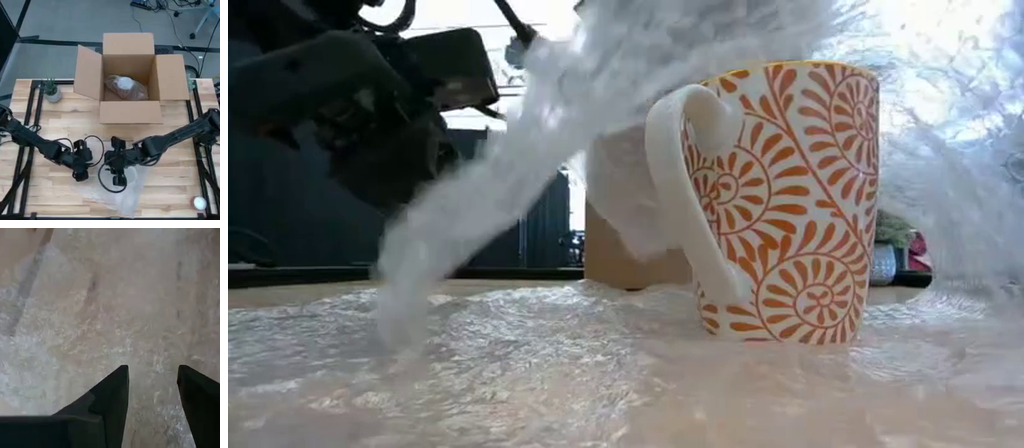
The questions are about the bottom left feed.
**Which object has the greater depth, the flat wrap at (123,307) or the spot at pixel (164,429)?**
The flat wrap at (123,307)

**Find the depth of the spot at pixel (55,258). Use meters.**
0.164 meters

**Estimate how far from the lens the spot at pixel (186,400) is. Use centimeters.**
8.8 centimeters

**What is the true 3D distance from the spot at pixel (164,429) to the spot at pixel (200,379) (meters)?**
0.057 meters

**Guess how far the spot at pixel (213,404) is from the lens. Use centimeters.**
6.4 centimeters

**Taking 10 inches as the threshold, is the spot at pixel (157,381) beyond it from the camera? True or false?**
False

